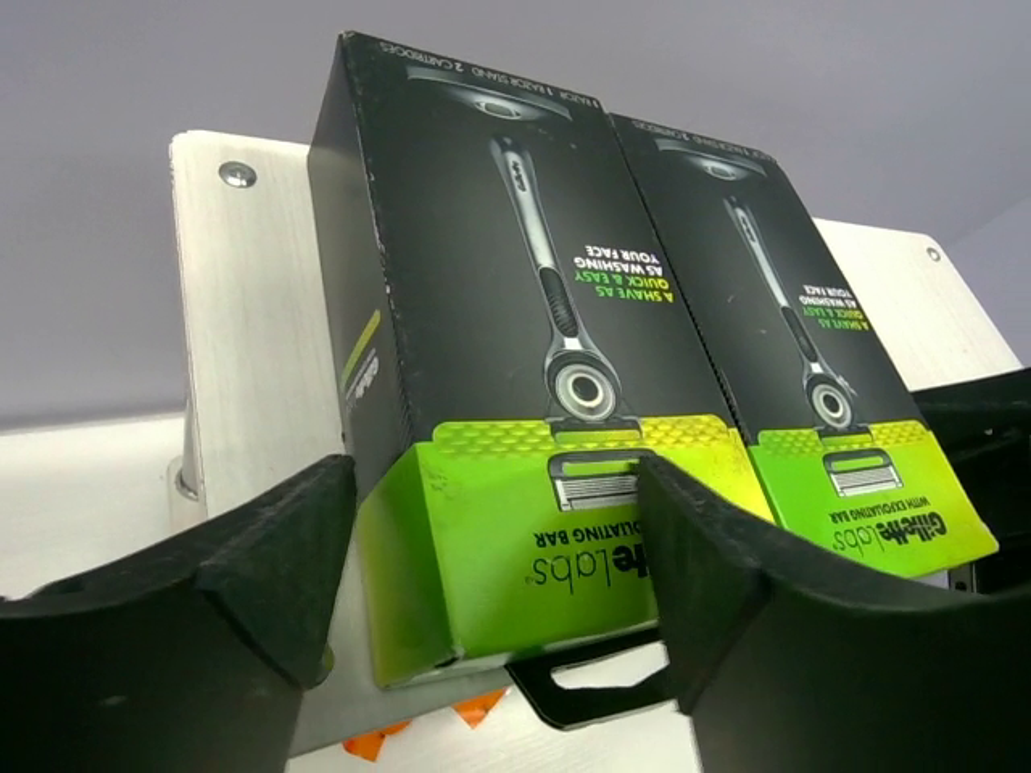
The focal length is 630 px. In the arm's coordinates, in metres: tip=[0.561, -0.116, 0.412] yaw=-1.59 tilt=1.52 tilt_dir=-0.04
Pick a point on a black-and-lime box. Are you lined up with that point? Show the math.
Black-and-lime box: pixel (517, 347)
Where the gripper would land, going straight down: (495, 464)
Offset right in the image: about 0.000 m
Offset up in the image: about 0.027 m
Image right, in the arm's axes = (cos(yaw), sin(yaw)) = (cos(-1.59), sin(-1.59)) = (-0.019, -1.000)
Image up, in the arm's axes = (-sin(yaw), cos(yaw)) = (1.000, -0.019)
Move = offset right * image right + offset up * image up = 0.000 * (-0.019, -1.000) + 0.027 * (1.000, -0.019) = (0.027, -0.001) m
Goal = tip + move = (0.561, -0.116) + (0.027, -0.001) = (0.588, -0.117) m
Distance to move = sqrt(0.027^2 + (-0.001)^2) = 0.027 m
Lined up (within 0.02 m)? 0.027 >= 0.02, so no
